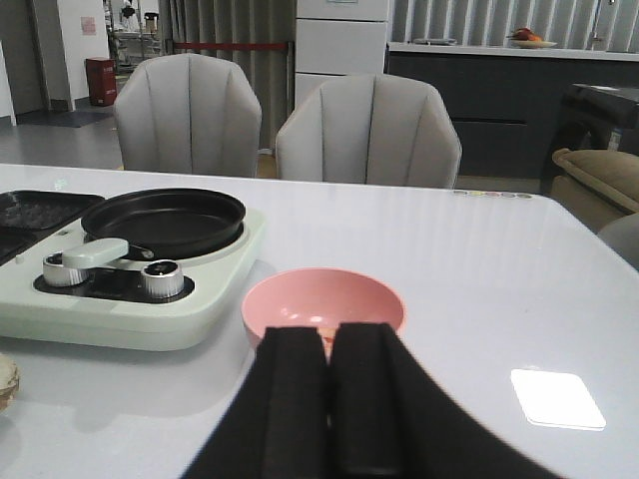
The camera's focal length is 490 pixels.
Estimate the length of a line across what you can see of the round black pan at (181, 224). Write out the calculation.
Real size: about 15.5 cm
Opposite edges: (82, 224), (241, 224)
Size in pixels = 241 - 82 = 159 px
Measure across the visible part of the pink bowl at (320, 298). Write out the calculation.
Real size: about 12.9 cm
Opposite edges: (242, 310), (403, 310)
Size in pixels = 403 - 242 = 161 px
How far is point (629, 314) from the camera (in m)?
0.52
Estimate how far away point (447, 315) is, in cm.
50.1
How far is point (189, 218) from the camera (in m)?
0.57
